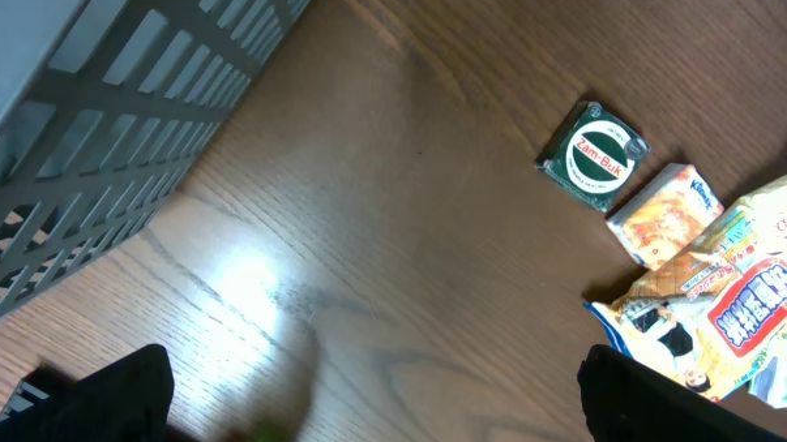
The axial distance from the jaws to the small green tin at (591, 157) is 24 cm.
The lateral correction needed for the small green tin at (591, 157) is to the right.
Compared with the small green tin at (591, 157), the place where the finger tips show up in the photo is lower.
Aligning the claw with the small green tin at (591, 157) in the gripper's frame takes 17 cm right and 3 cm down.
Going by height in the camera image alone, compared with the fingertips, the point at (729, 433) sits lower.
